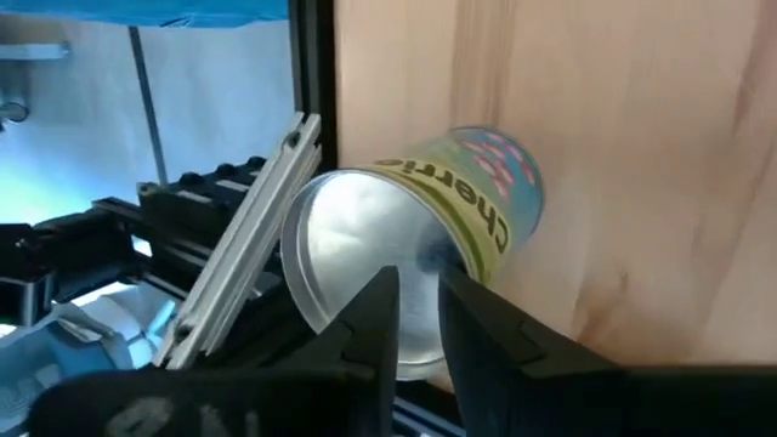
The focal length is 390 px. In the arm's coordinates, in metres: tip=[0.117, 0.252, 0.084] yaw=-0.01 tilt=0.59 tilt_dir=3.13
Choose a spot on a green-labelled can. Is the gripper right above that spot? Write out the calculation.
Green-labelled can: pixel (468, 199)
Going straight down, the gripper lands at: (428, 279)
Error right in the picture ≈ 0.006 m
Error up in the picture ≈ 0.021 m
Picture right, in the arm's axes = (cos(yaw), sin(yaw)) = (cos(-0.01), sin(-0.01)) = (1.000, -0.010)
Picture up, in the arm's axes = (-sin(yaw), cos(yaw)) = (0.010, 1.000)
Move = error right * picture right + error up * picture up = 0.006 * (1.000, -0.010) + 0.021 * (0.010, 1.000) = (0.006, 0.021) m
Goal = tip + move = (0.117, 0.252) + (0.006, 0.021) = (0.123, 0.273) m
Length of the move = sqrt(0.006^2 + 0.021^2) = 0.022 m
Lined up (within 0.02 m)? 0.022 >= 0.02, so no
